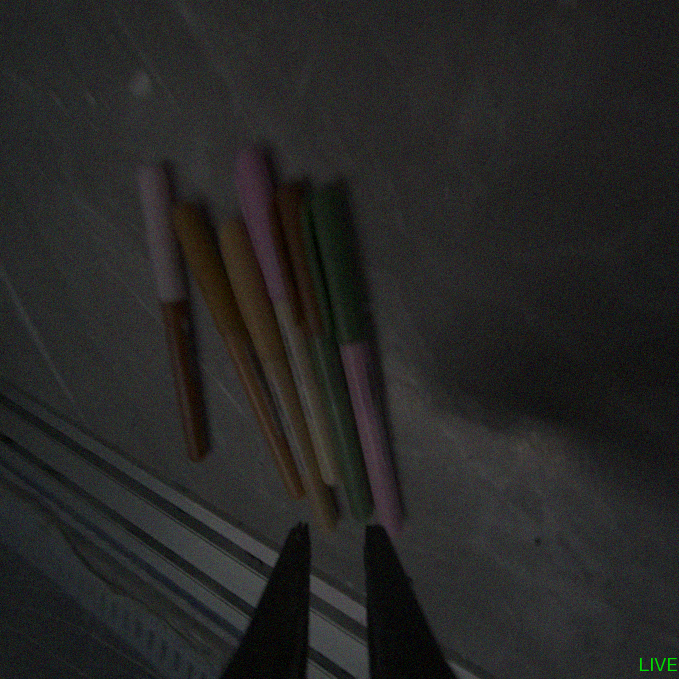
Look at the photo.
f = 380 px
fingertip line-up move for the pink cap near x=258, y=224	Left by 29 millimetres and up by 53 millimetres.
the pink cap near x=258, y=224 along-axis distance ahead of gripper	96 millimetres.
